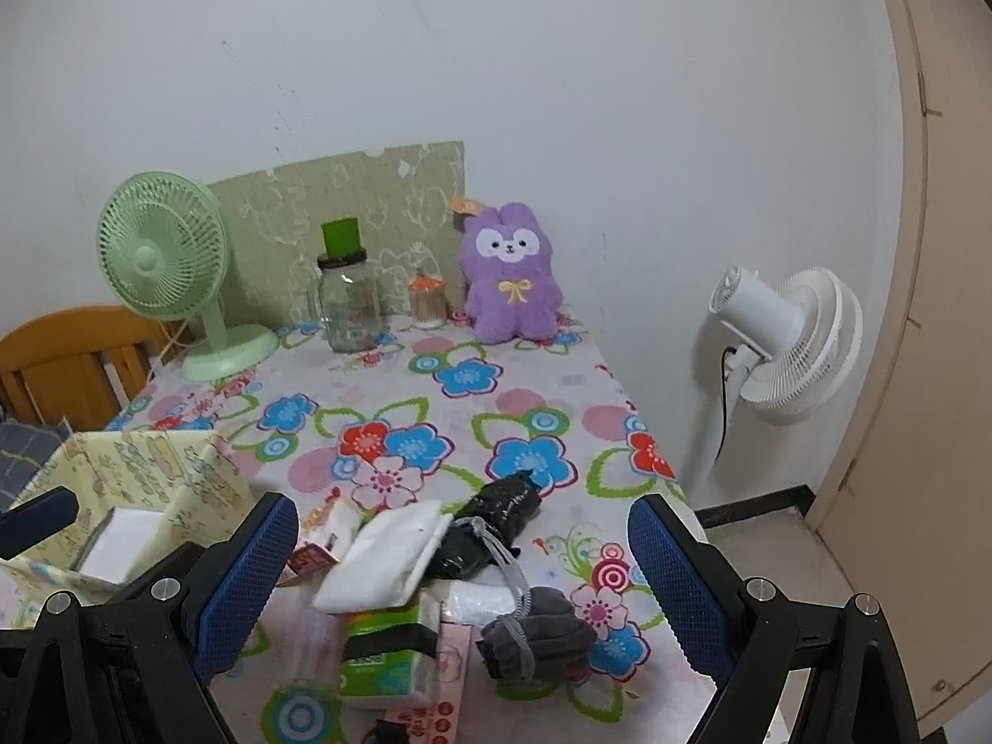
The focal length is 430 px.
**Camera distance of the dark grey cloth @ column 560, row 639?**
I'd say 19.6 centimetres.

**Say which is nearer to the lens: the purple plush rabbit @ column 513, row 295 or the green tissue pack @ column 389, row 661.**
I'd say the green tissue pack.

**At what distance from the camera does the white floor fan @ column 800, row 330 appear?**
Close to 52.7 centimetres.

**Hey, how wide's the purple plush rabbit @ column 513, row 295?**
Probably around 12.3 centimetres.

